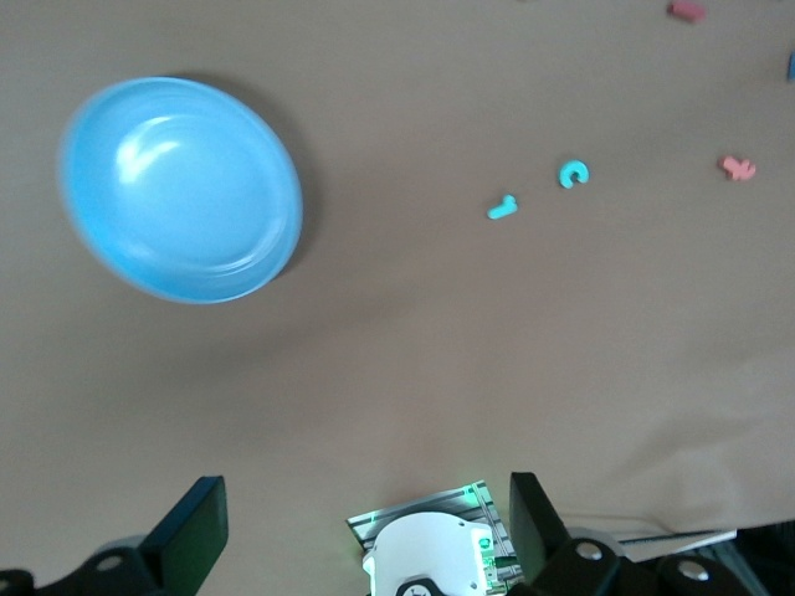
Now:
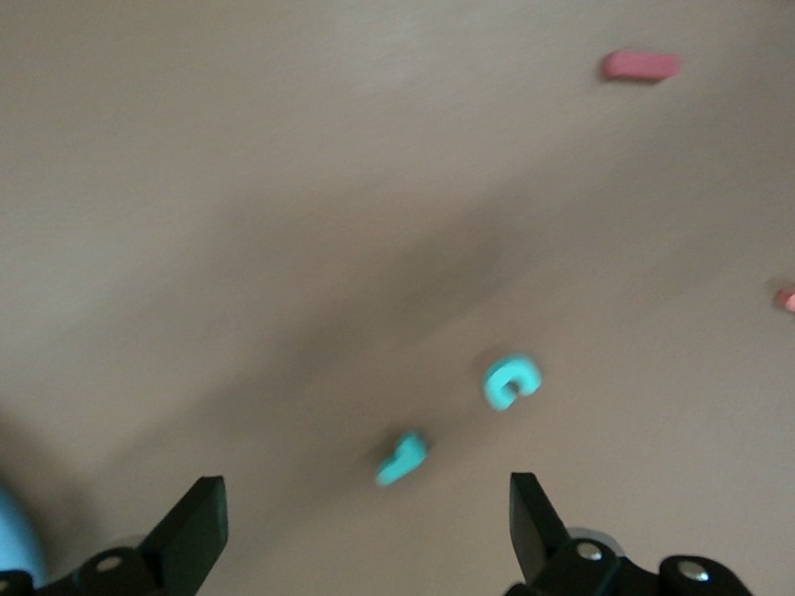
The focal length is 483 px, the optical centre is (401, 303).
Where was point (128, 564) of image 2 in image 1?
on the gripper
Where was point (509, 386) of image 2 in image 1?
[572, 176]
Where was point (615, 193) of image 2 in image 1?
[657, 71]
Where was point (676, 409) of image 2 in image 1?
[652, 210]
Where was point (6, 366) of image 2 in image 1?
[314, 92]
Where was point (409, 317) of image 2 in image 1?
[533, 116]
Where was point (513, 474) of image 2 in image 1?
on the gripper
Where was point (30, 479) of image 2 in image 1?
[298, 167]
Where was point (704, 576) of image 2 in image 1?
on the gripper
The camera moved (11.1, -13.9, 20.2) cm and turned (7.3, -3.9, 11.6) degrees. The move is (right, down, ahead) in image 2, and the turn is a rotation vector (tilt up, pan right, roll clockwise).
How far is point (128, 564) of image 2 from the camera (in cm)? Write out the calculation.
Match in image 1: it moves with the camera, so can't triangulate
Depth ≈ 10.3 cm
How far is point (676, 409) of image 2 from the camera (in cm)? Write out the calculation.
Match in image 1: (652, 210)
Lens distortion: small
Corrected for the turn = (652, 210) rotated by (-7.3, 3.9, -11.6) degrees = (670, 218)
Disparity in y = 218 - 409 = -191 px
Pixels from centre = 218 - 303 = -85 px
Depth = (focal length × move down - pixels from centre × move ahead) / disparity = (483 × (-13.9) - (-85) × 20.2) / (-191) = (-6713.7 - (-1717)) / (-191) = -4996.7 / (-191) = 26.2 cm
